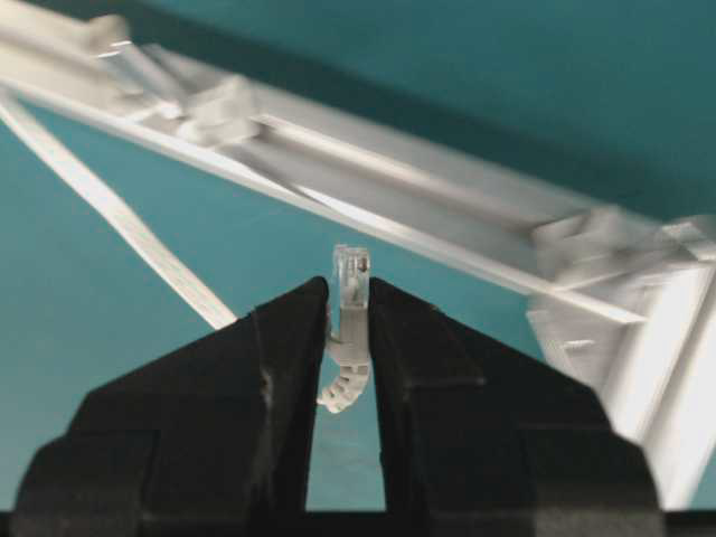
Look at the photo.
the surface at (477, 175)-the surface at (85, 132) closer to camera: The surface at (477, 175).
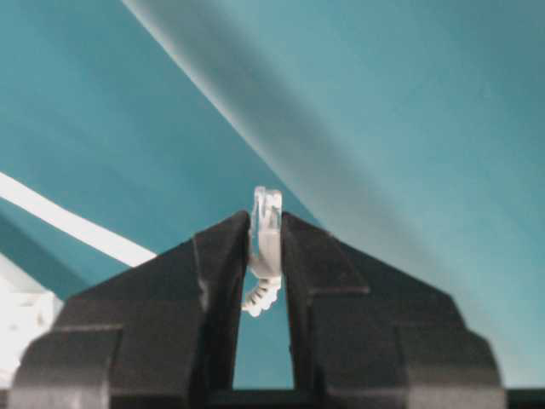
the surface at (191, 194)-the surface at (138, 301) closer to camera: The surface at (138, 301).
